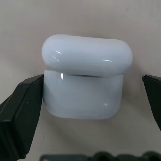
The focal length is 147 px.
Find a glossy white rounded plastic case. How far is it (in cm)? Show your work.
Pixel: (86, 81)
Edges: (81, 118), (88, 37)
Size in pixels = sqrt((88 - 81)**2 + (118 - 37)**2) = 81 px
Physical size ~ 4.8 cm
Distance from the camera = focal length * physical size / size in pixels = 147 * 4.8 / 81 = 8.7 cm
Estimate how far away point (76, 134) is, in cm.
9.4
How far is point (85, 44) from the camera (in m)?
0.076
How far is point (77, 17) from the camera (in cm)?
9.9
